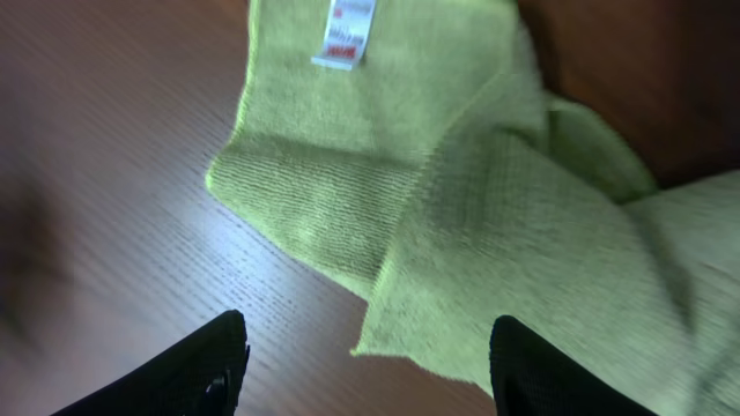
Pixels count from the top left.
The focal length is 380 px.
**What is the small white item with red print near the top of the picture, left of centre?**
It is a fabric label or tag.

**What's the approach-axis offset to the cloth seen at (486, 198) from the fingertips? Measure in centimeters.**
6.9 centimetres.

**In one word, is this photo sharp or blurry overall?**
Blurry

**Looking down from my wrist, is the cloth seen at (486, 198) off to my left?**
No.

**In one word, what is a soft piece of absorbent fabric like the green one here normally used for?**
Wiping

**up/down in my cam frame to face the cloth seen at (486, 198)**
Up.

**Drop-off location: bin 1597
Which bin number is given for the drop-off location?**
The drop-off location is bin 1597.

